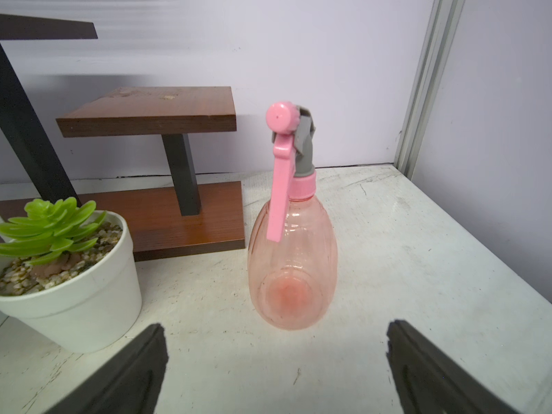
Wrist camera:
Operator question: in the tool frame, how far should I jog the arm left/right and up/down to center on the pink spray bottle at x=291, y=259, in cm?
The alignment correction needed for the pink spray bottle at x=291, y=259 in the end effector's frame is 1.1 cm to the right and 3.2 cm down.
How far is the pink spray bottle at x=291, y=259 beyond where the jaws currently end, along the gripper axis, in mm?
In the gripper's forward direction, the gap from the tips to the pink spray bottle at x=291, y=259 measures 83 mm.
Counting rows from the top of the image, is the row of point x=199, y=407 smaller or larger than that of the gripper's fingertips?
The row number is larger for point x=199, y=407.
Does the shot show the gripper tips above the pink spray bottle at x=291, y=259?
No.
